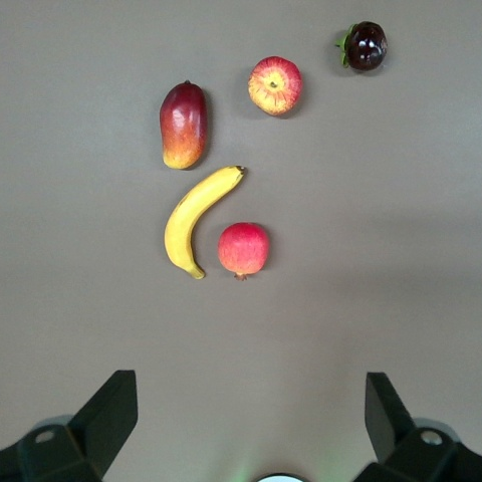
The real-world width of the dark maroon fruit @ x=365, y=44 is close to 5.8 centimetres.
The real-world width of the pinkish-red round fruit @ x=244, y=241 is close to 7.8 centimetres.
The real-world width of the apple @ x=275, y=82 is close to 7.1 centimetres.
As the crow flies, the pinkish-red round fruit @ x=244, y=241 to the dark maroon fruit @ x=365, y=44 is 31.2 centimetres.
